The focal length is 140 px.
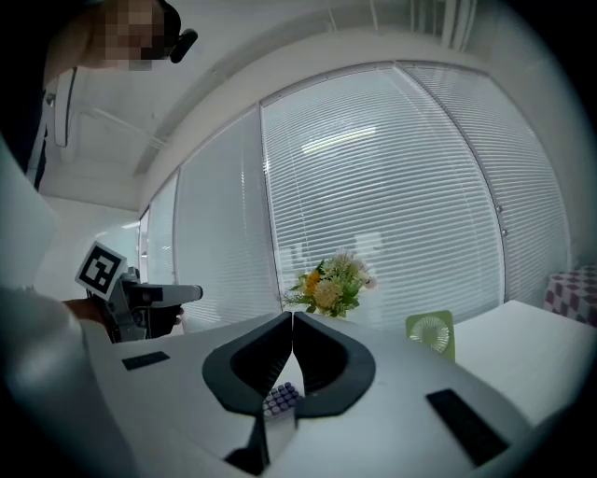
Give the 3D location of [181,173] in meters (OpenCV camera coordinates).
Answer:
(-1.146, -0.669, 1.071)

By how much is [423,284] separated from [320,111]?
95.1 centimetres

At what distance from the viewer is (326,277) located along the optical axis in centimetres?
32.4

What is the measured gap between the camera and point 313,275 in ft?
1.14

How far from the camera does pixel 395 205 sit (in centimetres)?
46.7

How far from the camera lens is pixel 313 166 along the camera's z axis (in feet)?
1.97

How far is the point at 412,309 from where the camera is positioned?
1.361ft

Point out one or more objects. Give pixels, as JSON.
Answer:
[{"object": "calculator", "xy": [280, 400]}]

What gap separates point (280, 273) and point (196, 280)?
69.1cm

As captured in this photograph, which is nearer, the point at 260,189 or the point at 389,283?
the point at 389,283

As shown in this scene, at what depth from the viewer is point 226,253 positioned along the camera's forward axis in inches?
29.70

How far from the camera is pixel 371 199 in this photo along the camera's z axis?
0.50 meters

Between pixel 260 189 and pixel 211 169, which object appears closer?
pixel 260 189

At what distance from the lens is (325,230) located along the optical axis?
0.56 metres

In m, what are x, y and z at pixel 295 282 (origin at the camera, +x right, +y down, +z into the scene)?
(-0.013, 0.177, 0.593)

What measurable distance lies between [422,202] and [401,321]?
46.4cm

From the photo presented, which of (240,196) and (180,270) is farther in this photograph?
(180,270)

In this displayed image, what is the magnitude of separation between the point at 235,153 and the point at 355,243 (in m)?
0.91
